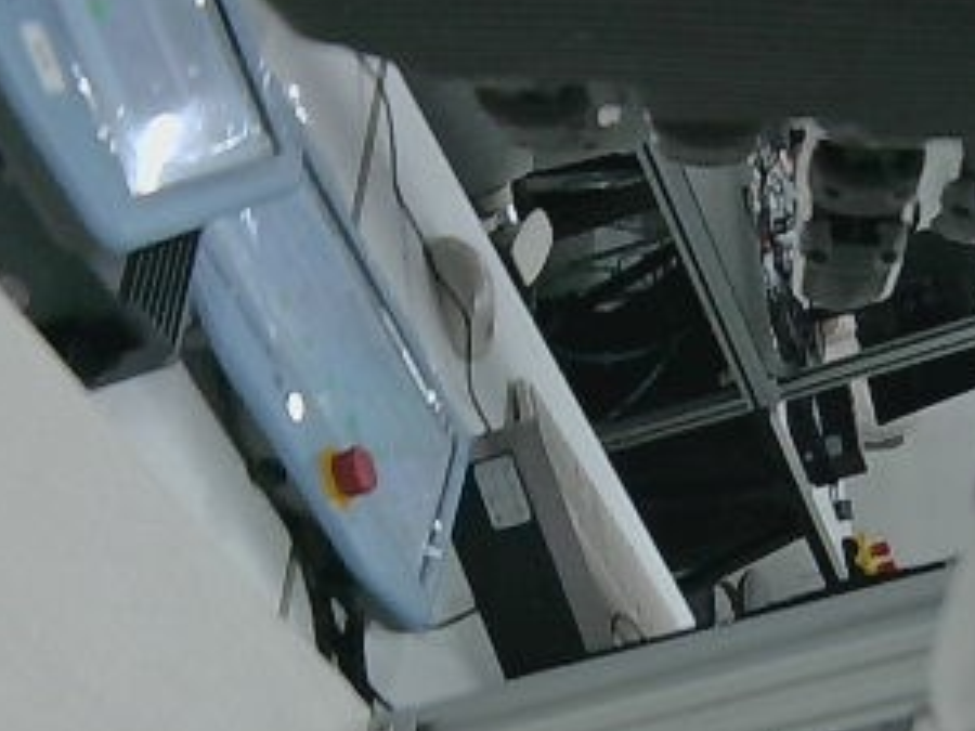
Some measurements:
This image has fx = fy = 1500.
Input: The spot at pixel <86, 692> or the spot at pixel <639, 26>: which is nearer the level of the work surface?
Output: The spot at pixel <86, 692>.
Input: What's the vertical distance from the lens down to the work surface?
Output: About 32.5 centimeters.
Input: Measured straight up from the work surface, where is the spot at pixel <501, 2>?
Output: About 30.3 centimeters.
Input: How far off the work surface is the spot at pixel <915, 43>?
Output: About 32.6 centimeters.
